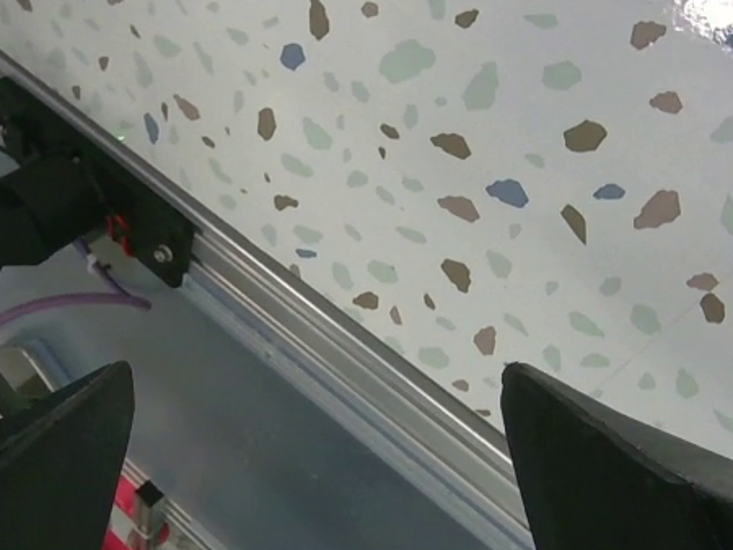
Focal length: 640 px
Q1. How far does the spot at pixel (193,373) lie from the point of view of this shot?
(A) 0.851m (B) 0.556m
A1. B

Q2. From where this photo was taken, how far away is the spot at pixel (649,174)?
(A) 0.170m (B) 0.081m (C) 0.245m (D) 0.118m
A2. C

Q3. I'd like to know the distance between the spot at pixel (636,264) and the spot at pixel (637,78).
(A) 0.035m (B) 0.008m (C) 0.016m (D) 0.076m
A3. D

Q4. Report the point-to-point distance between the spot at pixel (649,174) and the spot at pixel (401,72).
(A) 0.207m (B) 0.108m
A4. B

